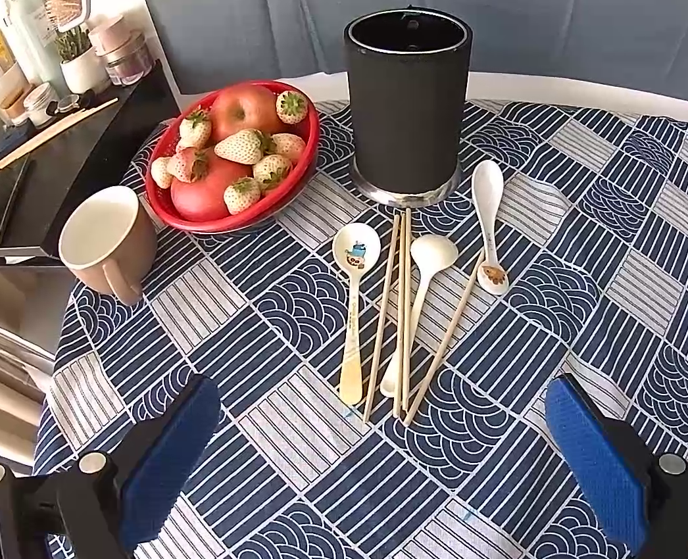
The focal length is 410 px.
Q1. What's the distance to the plain white spoon @ (421, 291) from the camera position? Report lengths in millimetres. No need to be exact.
A1. Approx. 329 mm

Q2. how far away is the patterned blue cloth @ (644, 231) from the white ceramic spoon @ (489, 223)
Report lengths in millimetres. No need to be exact.
A2. Approx. 180 mm

Q3. Ranking the cartoon-print spoon @ (354, 296) and the black side shelf @ (57, 171) by distance from the camera, which comes out farther?
A3. The black side shelf

Q4. How far off is the black cylindrical utensil holder @ (406, 104) from whoever took this picture? Report lengths in millimetres. No need to be exact.
A4. Approx. 295 mm

Q5. Give me the depth of the white ceramic spoon @ (489, 223). Report lengths in millimetres. No need to be exact.
A5. Approx. 358 mm

Q6. Determine whether the patterned blue cloth @ (644, 231) is positioned at a distance of less than 750 mm from the camera. Reply YES or NO.
A6. YES

Q7. Estimate the camera's range to the surface at (195, 326). Report lengths in millimetres. No need to be exact.
A7. Approx. 341 mm

